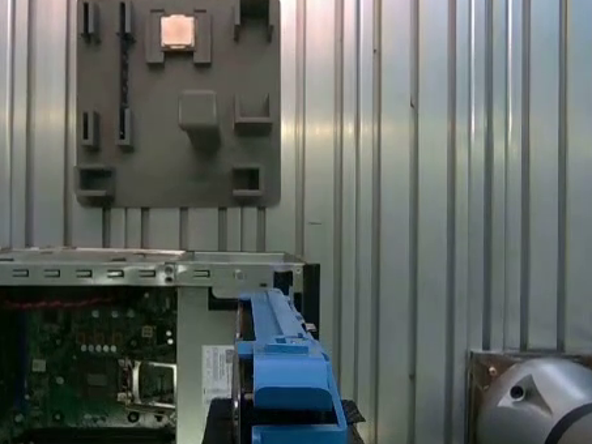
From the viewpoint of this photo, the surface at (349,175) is 0.549 meters away.
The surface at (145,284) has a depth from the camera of 0.356 meters.
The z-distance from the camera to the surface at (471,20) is 0.566 meters.
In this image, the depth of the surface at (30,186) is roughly 0.511 meters.
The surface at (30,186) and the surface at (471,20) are 0.494 meters apart.
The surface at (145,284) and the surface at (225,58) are 0.273 meters apart.
